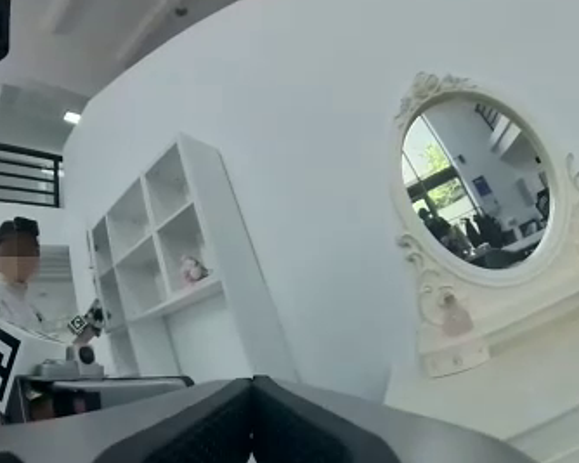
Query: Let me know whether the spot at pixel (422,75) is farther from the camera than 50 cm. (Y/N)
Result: Y
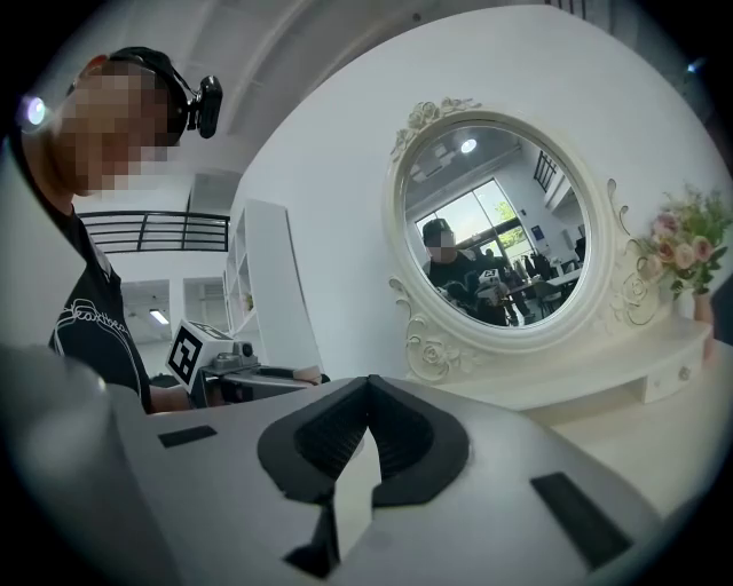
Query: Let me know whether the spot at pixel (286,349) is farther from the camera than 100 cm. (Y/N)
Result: N
